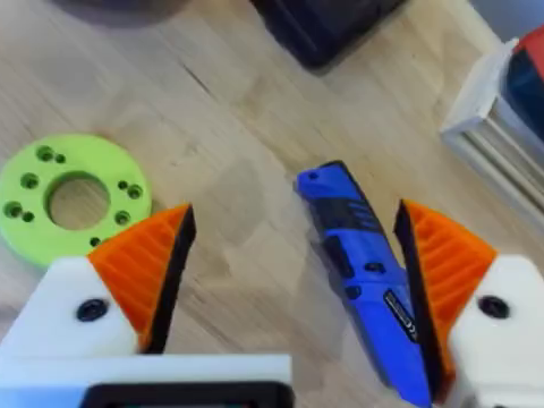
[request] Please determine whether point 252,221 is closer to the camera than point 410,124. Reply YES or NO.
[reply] YES
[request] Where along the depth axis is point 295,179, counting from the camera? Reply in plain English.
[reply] 34.5 cm, roughly.
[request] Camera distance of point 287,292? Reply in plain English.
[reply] I'd say 32.6 cm.
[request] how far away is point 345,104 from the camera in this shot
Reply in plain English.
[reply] The camera is 37.7 cm from point 345,104.
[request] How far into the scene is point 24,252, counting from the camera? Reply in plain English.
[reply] It's 25.2 cm away.
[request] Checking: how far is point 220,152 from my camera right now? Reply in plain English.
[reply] It's 32.6 cm away.
